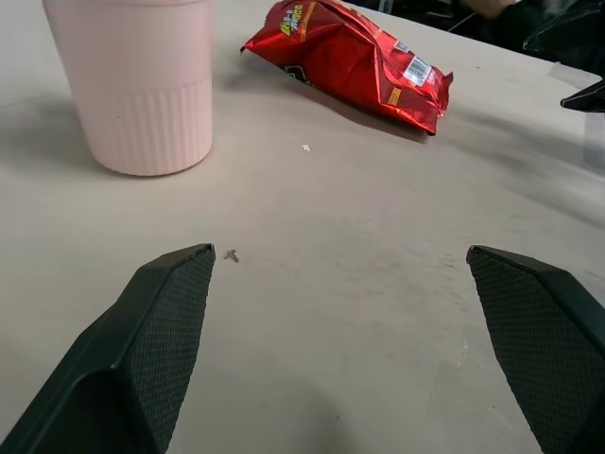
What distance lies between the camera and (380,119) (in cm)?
30.6

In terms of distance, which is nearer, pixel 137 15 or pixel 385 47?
pixel 137 15

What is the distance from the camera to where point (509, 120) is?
339mm

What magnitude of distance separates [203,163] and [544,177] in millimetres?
242

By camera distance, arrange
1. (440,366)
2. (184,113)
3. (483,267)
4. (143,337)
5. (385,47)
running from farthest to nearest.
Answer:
(385,47)
(184,113)
(440,366)
(483,267)
(143,337)

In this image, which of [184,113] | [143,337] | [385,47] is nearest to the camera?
[143,337]

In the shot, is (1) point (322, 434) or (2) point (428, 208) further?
(2) point (428, 208)

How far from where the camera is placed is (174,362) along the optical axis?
7.4cm

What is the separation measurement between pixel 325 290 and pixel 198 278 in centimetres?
8.4

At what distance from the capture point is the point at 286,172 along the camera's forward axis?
0.231 m

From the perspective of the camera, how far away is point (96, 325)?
0.064m

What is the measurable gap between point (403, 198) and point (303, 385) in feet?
0.443

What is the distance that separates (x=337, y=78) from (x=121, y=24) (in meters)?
0.184

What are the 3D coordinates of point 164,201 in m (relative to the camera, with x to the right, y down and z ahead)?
(-0.071, -0.014, 0.198)

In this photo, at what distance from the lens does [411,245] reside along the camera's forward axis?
0.644 feet

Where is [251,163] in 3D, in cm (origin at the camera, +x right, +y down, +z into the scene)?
(-3.0, -4.0, 23.4)

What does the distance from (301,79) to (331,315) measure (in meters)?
0.248

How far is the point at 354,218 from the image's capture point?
0.207 m

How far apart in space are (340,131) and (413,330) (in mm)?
171

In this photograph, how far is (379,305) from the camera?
0.164 meters

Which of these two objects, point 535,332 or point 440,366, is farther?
point 440,366

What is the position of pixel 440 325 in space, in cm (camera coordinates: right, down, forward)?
(6.1, 4.2, 16.0)

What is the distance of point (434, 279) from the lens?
180mm
